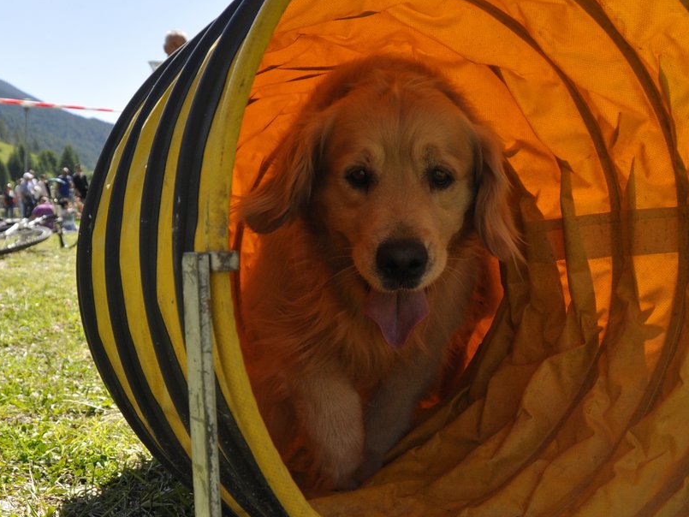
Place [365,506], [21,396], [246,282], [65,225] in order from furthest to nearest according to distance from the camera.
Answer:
1. [65,225]
2. [21,396]
3. [246,282]
4. [365,506]

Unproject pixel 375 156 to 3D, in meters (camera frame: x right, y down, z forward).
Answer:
(0.11, -0.36, 3.00)

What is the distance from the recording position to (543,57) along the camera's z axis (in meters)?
3.65

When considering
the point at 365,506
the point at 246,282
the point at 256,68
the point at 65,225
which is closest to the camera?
the point at 256,68

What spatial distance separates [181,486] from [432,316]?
1160 millimetres

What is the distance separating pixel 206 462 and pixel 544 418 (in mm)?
1725

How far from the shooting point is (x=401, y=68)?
11.6 ft

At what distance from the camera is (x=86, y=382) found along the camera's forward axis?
15.8 ft

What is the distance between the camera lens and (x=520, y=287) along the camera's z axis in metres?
3.75

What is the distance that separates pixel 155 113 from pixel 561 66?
182 cm

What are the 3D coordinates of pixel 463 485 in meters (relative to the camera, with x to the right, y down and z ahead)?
(0.43, 0.82, 3.03)

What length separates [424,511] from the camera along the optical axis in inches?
114

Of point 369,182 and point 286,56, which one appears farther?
point 286,56

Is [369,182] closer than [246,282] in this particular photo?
Yes

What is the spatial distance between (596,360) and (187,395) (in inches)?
76.6

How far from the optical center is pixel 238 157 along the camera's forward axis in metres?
4.43

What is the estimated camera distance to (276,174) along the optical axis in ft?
10.4

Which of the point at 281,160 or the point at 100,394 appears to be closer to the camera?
the point at 281,160

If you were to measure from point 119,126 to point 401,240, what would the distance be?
1.34 metres

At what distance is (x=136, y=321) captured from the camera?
7.26 ft

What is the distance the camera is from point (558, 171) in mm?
3796

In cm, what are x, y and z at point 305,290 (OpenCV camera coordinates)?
(-14, 12, 318)

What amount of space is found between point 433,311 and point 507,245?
1.28ft
